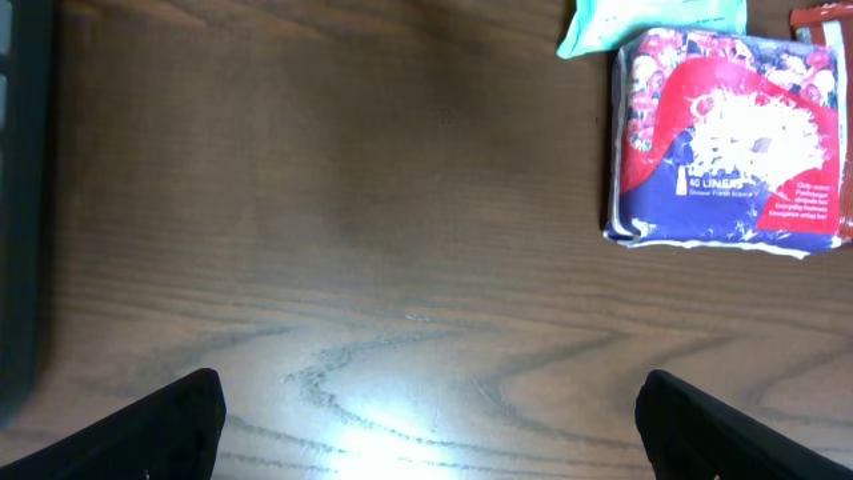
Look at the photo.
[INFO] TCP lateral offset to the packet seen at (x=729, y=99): Right 6.6 inches.
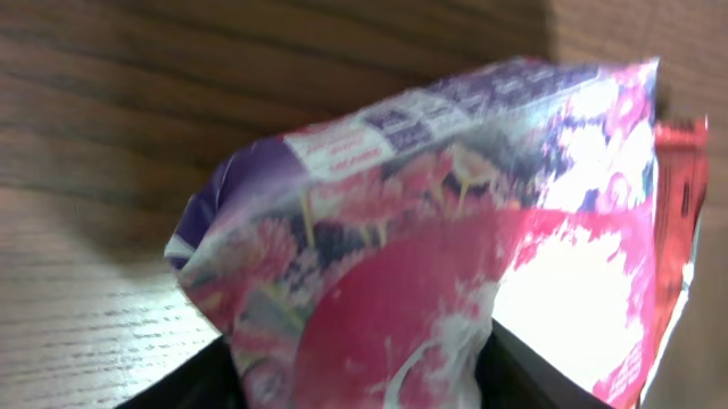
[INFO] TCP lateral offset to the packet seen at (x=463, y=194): Right 0.9 inches.
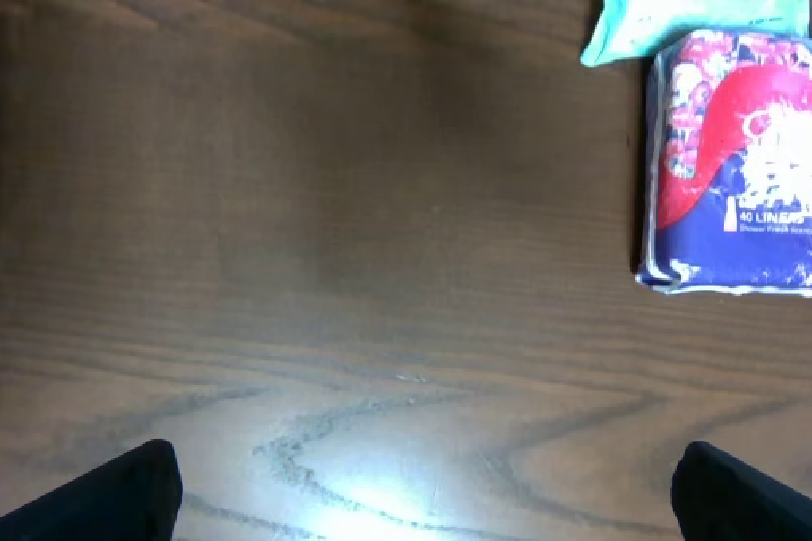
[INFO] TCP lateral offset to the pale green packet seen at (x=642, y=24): Right 4.8 inches.
